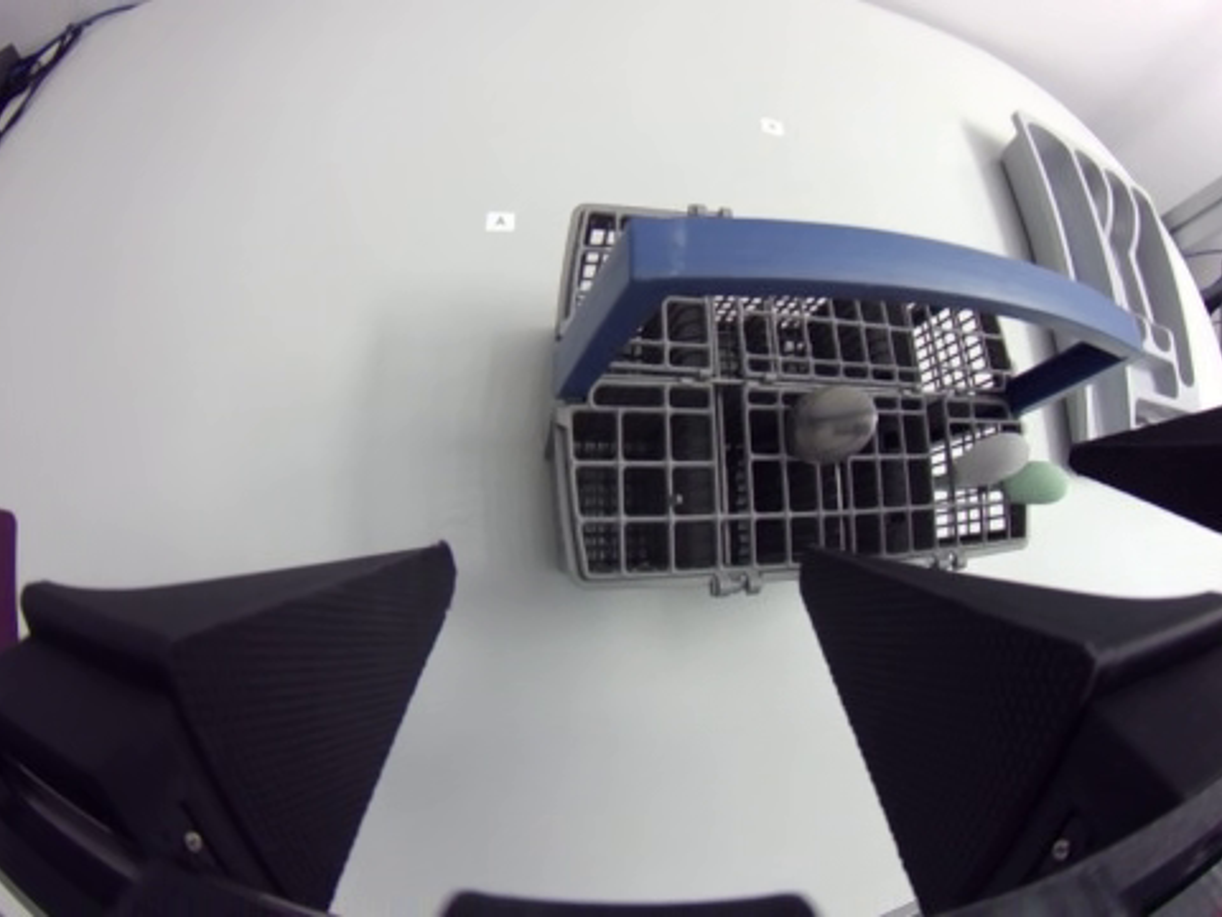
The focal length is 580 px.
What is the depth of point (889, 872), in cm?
28.0
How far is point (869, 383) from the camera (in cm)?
22.5
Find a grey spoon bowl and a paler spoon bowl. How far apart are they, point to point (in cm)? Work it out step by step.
Grey spoon bowl: pixel (836, 421), depth ~ 19.6 cm
Paler spoon bowl: pixel (1009, 464), depth ~ 19.9 cm
Offset in the image plane ~ 8.4 cm
Depth offset = 19.9 - 19.6 = 0.3 cm
Straight-line distance = sqrt(offset in the image plane**2 + depth offset**2) = sqrt(8.4**2 + 0.3**2) = 8.4 cm
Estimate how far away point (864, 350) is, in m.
0.23
